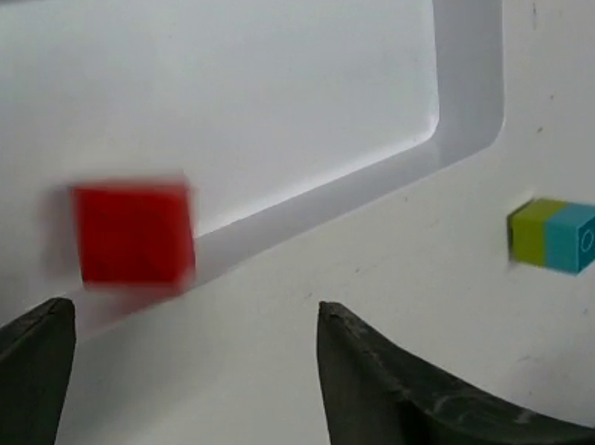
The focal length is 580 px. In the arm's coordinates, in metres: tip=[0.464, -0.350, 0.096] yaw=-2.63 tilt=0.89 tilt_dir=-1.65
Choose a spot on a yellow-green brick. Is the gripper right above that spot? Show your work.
Yellow-green brick: at (526, 222)
Going straight down, the gripper lands at: (120, 281)
Gap right in the image ~ 0.277 m
Gap up in the image ~ -0.004 m
Image right, in the arm's axes = (cos(yaw), sin(yaw)) = (cos(-2.63), sin(-2.63)) = (-0.872, -0.490)
Image up, in the arm's axes = (-sin(yaw), cos(yaw)) = (0.490, -0.872)
Move = gap right * image right + gap up * image up = 0.277 * (-0.872, -0.490) + (-0.004) * (0.490, -0.872) = (-0.244, -0.132) m
Target = tip + move = (0.464, -0.350) + (-0.244, -0.132) = (0.220, -0.482) m
Length of the move = sqrt((-0.244)**2 + (-0.132)**2) = 0.277 m
Lined up (within 0.02 m)? 0.277 >= 0.02, so no
